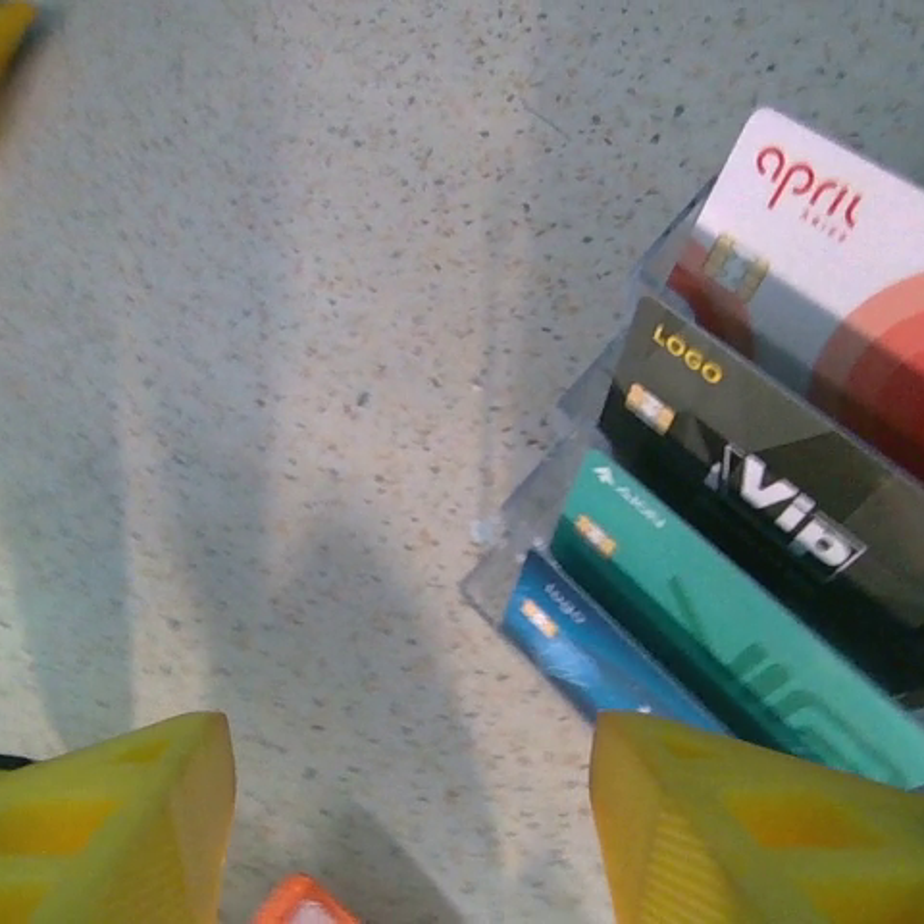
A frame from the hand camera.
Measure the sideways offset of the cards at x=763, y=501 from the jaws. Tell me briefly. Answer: Best guess: 7 centimetres right.
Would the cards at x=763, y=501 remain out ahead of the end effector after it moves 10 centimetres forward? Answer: No.
